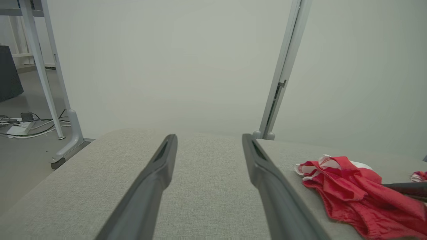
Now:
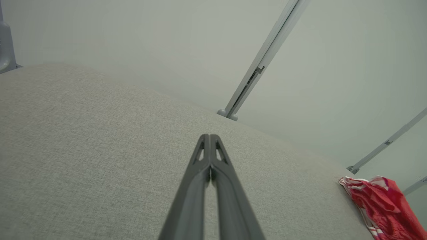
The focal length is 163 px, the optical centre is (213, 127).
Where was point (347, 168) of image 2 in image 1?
[423, 160]
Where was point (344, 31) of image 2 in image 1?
[357, 19]
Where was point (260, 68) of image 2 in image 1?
[282, 82]
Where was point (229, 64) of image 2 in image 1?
[250, 88]
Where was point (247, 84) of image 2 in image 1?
[273, 100]
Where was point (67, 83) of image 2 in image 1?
[126, 146]
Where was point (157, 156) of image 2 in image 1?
[206, 192]
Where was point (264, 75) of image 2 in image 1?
[288, 87]
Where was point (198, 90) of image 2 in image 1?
[229, 119]
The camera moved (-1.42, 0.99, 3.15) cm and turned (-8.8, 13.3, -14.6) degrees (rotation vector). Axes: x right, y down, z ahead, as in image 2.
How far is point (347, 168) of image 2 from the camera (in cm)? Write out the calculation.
In image 1: (423, 160)
Lens distortion: too large to triangulate
Estimated depth ≈ 110.9 cm
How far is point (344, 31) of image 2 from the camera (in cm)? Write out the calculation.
In image 1: (357, 19)
Lens distortion: too large to triangulate
Estimated depth ≈ 64.2 cm
